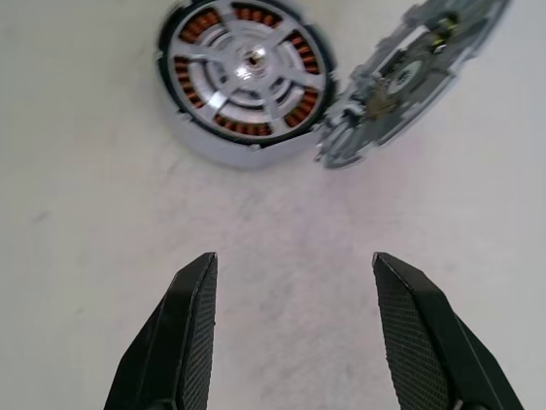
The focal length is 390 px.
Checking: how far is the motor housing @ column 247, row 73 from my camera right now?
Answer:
193 millimeters from the camera.
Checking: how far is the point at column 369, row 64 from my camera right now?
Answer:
188 millimeters from the camera.
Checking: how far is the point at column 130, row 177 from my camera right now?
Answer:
178 millimeters from the camera.
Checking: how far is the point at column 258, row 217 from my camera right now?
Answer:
192 millimeters from the camera.
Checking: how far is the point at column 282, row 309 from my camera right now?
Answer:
182 millimeters from the camera.
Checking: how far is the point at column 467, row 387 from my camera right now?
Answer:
64 millimeters from the camera.
